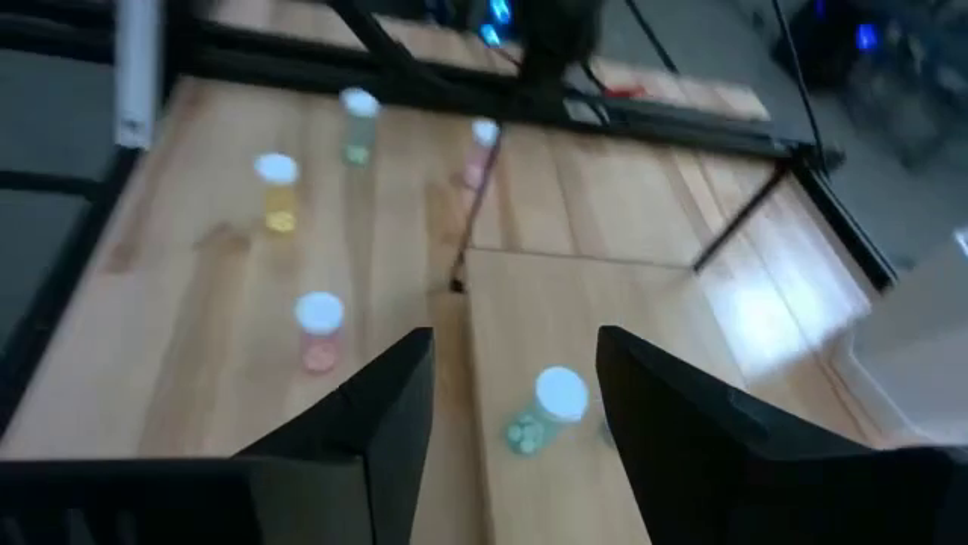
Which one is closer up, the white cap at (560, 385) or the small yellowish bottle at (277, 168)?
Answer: The closer one is the white cap.
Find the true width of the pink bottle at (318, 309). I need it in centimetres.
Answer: Approximately 2.2 cm.
